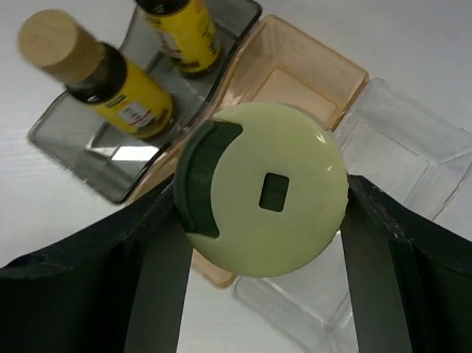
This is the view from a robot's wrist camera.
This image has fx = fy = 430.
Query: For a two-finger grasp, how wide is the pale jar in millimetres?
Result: I'd estimate 46 mm.
